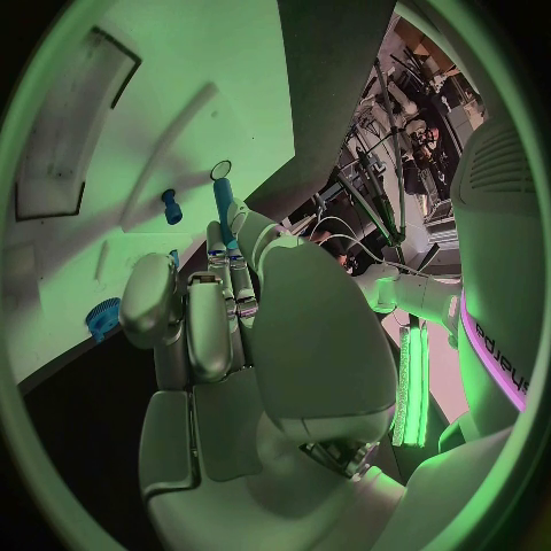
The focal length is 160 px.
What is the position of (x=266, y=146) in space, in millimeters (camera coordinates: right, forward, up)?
(-5, 144, 109)

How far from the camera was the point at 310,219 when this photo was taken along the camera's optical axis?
4.367 feet

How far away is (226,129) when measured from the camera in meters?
0.09

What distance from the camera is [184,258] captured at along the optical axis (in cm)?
23.6

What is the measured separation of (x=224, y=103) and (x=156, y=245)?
13.5 cm

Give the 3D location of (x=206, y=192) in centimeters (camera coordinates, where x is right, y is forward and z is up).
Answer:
(-6.4, 13.7, 6.5)

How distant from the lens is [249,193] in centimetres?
21.1

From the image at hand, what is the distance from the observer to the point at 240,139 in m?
0.11

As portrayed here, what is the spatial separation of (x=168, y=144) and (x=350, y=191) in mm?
582

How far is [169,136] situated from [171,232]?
10.0 centimetres

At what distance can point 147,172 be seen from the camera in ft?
0.24

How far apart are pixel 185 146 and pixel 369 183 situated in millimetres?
718

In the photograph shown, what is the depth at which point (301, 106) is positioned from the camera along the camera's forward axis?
11.9cm

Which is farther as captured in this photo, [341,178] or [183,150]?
[341,178]

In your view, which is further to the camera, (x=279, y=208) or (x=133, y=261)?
(x=279, y=208)

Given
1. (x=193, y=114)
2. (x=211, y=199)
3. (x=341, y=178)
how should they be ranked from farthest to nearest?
(x=341, y=178), (x=211, y=199), (x=193, y=114)

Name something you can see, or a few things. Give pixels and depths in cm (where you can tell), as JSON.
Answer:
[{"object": "shorter blue pin", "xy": [171, 207], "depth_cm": 9.8}, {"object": "blue peg", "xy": [223, 207]}]

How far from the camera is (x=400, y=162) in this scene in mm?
394
